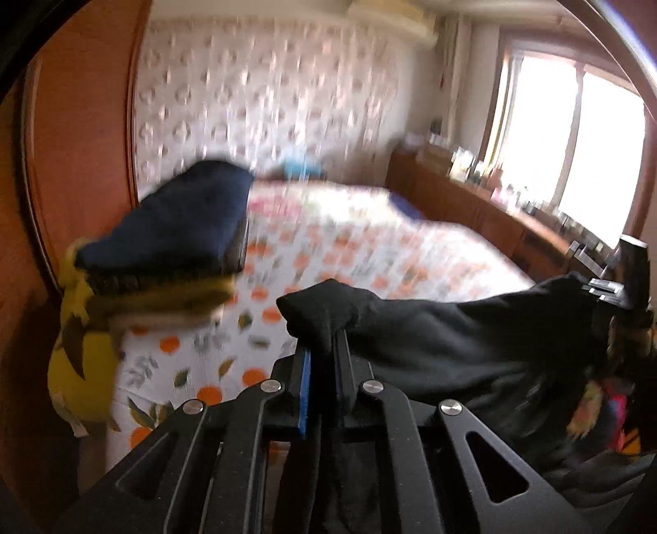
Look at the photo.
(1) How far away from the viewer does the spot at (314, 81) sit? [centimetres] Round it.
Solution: 156 centimetres
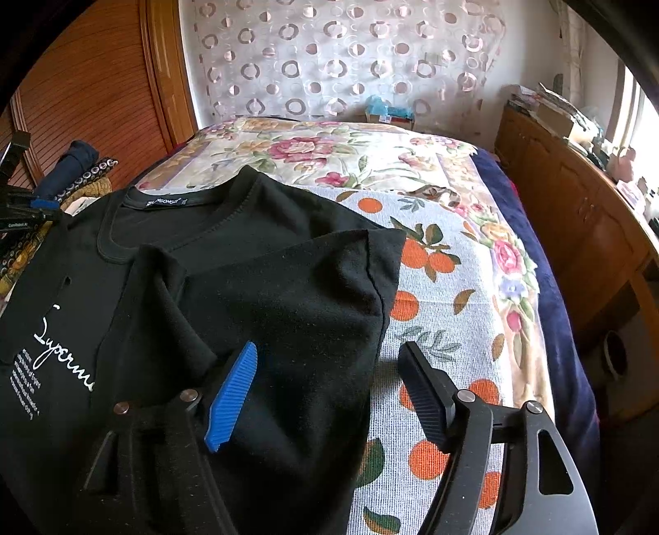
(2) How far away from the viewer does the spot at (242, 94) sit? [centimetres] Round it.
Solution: 146 centimetres
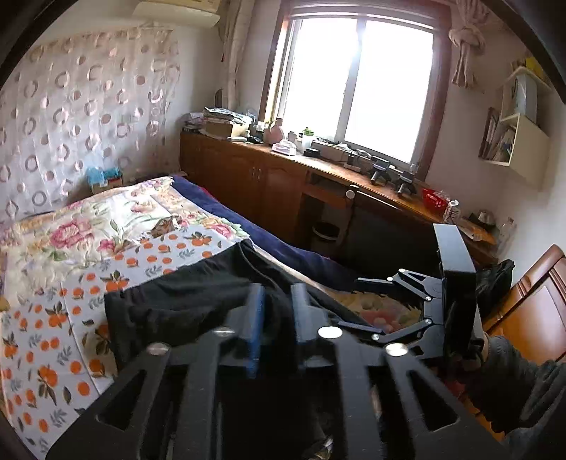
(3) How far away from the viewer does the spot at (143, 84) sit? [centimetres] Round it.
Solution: 126 centimetres
